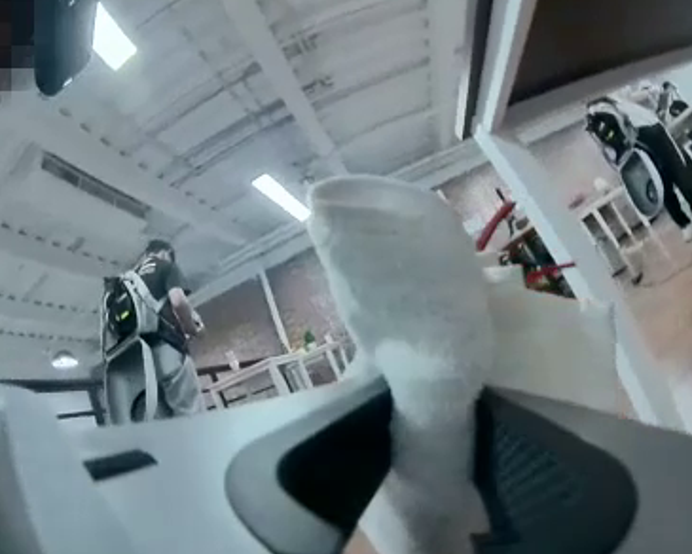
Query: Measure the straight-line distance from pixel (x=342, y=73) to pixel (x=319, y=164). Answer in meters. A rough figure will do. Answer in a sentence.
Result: The estimated distance from pixel (x=319, y=164) to pixel (x=342, y=73) is 1.43 m.
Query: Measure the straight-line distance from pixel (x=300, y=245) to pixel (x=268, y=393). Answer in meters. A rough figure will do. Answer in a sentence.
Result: The estimated distance from pixel (x=268, y=393) to pixel (x=300, y=245) is 2.23 m.
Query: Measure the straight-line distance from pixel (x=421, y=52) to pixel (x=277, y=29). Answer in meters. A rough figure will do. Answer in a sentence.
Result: The estimated distance from pixel (x=277, y=29) to pixel (x=421, y=52) is 1.52 m.
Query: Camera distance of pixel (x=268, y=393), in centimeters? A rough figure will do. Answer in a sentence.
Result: From the lens, pixel (x=268, y=393) is about 374 cm away.
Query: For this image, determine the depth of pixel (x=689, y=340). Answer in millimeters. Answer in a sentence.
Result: Along the camera's viewing axis, pixel (x=689, y=340) is 435 mm out.
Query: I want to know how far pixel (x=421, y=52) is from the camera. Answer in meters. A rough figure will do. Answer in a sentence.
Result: The z-distance from the camera to pixel (x=421, y=52) is 2.42 m.
